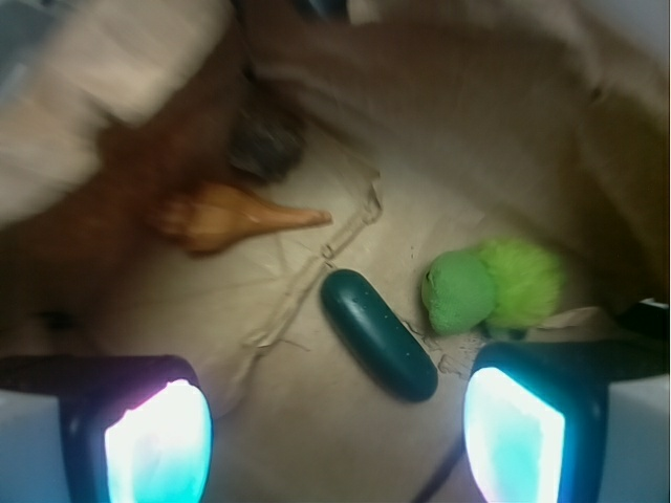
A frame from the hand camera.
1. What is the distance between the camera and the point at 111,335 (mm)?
167 millimetres
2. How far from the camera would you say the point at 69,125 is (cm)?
7.2 centimetres
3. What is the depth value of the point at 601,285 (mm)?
171 millimetres
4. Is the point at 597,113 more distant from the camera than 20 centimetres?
no
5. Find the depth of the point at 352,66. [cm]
15.3 centimetres
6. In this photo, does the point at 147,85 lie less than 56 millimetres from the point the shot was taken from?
no
